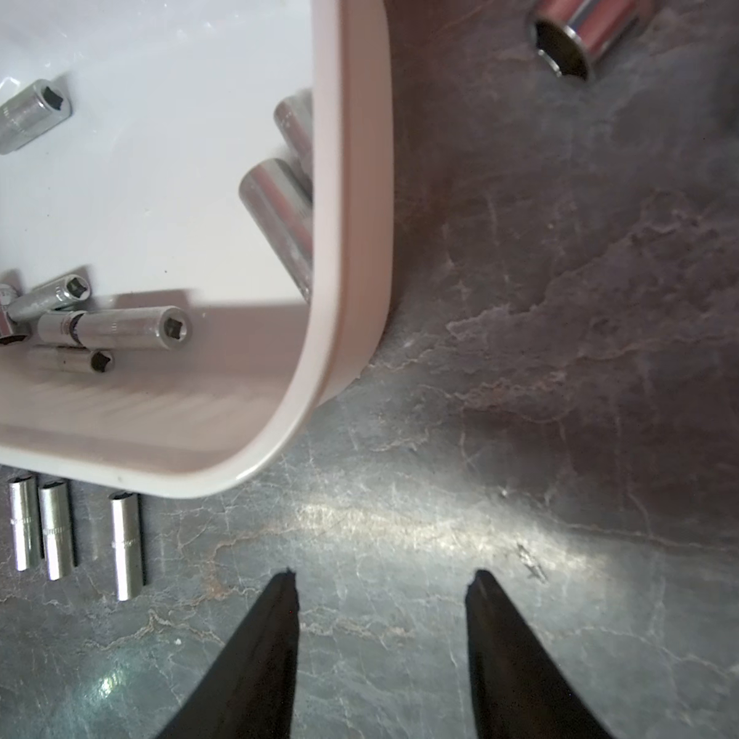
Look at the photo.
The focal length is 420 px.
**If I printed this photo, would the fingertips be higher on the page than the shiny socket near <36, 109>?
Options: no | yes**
no

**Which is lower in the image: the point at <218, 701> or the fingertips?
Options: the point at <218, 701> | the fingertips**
the point at <218, 701>

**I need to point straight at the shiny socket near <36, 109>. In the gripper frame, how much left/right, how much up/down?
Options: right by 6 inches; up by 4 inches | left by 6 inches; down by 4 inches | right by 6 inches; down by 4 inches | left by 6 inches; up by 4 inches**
left by 6 inches; up by 4 inches

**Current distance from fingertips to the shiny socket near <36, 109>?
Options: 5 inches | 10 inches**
10 inches

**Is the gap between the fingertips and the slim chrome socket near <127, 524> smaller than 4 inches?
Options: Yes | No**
No

